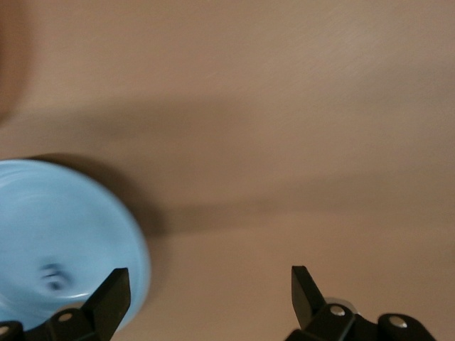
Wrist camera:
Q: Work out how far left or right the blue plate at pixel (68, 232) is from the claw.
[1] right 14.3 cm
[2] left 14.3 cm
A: 2
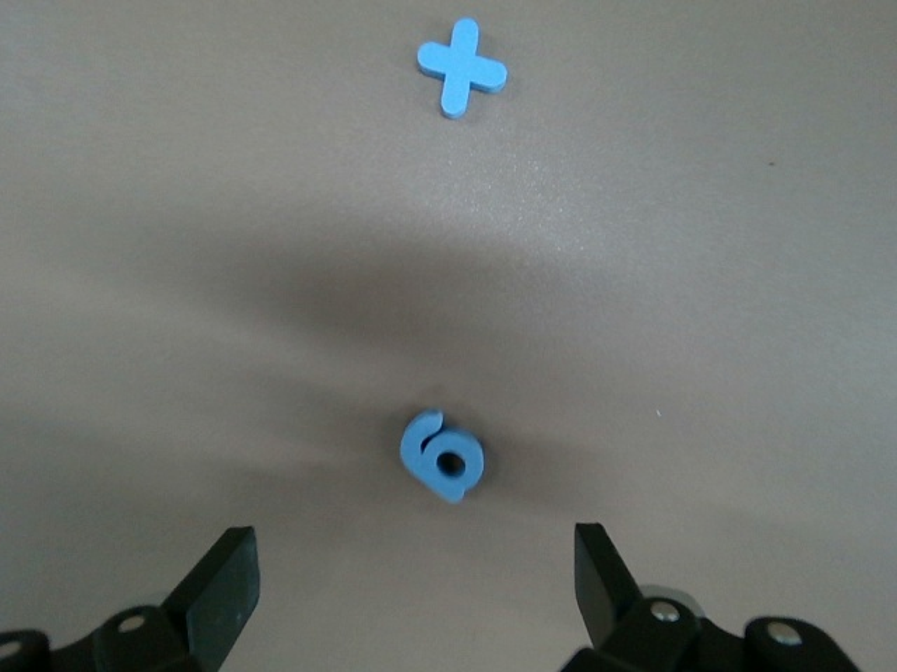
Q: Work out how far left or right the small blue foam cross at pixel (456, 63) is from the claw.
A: Right 1.3 cm
